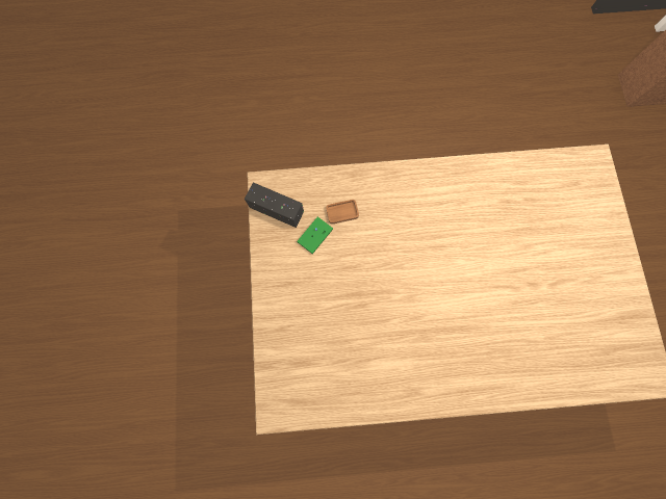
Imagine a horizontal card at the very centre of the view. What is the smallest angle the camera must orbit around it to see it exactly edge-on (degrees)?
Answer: 77 degrees
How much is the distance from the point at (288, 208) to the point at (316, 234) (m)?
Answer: 0.104 meters
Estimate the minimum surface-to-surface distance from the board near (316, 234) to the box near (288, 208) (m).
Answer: 0.028 meters
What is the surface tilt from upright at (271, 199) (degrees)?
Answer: 90 degrees
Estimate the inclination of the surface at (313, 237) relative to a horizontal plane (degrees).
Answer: 0 degrees
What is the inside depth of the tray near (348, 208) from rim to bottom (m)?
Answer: 0.010 meters
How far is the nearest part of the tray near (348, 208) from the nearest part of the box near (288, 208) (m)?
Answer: 0.060 meters
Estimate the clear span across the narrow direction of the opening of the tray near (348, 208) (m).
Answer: 0.044 meters
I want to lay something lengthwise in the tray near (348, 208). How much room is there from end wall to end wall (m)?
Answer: 0.075 meters
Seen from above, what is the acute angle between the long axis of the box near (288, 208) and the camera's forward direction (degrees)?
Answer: 65 degrees
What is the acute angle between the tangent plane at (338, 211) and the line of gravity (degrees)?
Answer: 88 degrees
